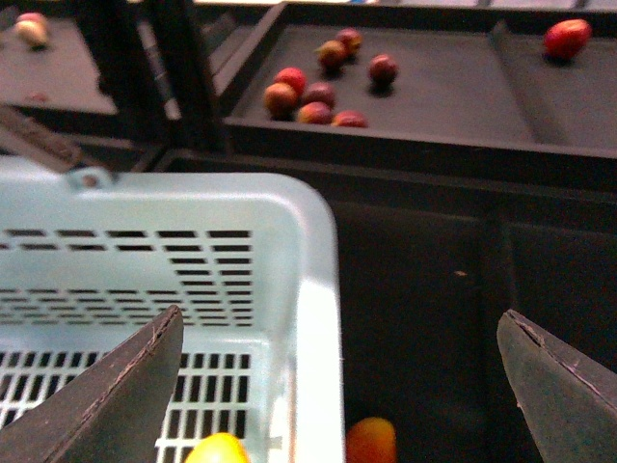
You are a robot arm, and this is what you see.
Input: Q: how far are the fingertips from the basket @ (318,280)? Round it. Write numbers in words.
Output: three inches
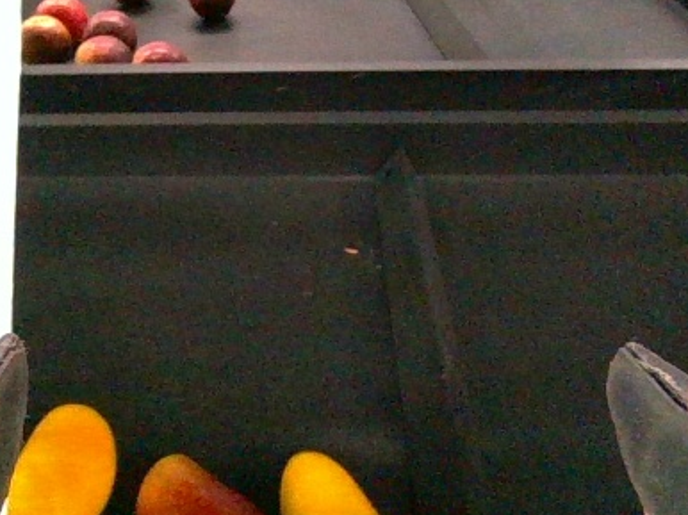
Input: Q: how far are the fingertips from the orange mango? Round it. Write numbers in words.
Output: fifteen inches
